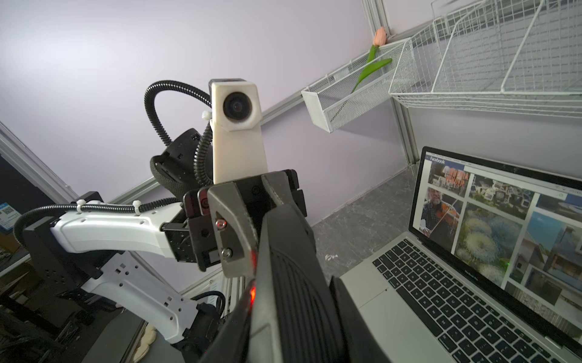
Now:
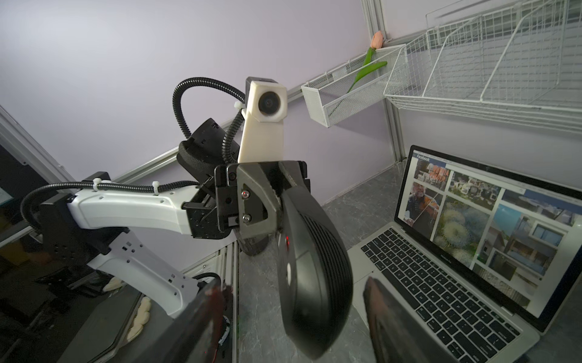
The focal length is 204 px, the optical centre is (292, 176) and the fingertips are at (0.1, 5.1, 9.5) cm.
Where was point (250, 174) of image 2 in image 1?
[222, 199]
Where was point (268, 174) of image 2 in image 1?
[249, 193]
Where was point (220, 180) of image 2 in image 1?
[191, 209]
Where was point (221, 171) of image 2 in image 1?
[191, 198]
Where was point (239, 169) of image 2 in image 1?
[210, 194]
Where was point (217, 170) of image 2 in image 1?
[186, 198]
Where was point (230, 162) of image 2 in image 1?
[205, 183]
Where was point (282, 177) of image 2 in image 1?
[266, 194]
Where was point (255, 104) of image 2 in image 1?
[219, 109]
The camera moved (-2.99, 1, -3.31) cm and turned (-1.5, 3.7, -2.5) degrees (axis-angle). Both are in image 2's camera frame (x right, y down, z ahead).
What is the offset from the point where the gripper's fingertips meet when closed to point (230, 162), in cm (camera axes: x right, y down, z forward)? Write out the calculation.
Match in image 1: (205, 183)
Lens distortion: small
Corrected for the turn = (205, 183) rotated by (1.5, -3.7, 2.5) degrees = (189, 174)
Disparity in x = 189 - 230 = -41 px
Pixels from centre = 189 - 292 = -103 px
Depth = (focal length * move right - pixels from centre * move ahead) / disparity = (204 * (-2.99) - (-103) * (-3.31)) / (-41) = (-609.96 - 340.93) / (-41) = -950.89 / (-41) = 23.2 cm
Right of the camera = (x - centre x) * depth / focal length = (230 - 292) * 23.2 / 204 = -7.1 cm
Down from the camera = (y - centre y) * depth / focal length = (162 - 176) * 23.2 / 204 = -1.6 cm
From the fingertips = (right, down, depth) - fingertips = (-7.1, -1.6, 23.2) - (0.1, 5.1, 9.5) = (-7.2, -6.7, 13.7) cm
Between the fingers? no
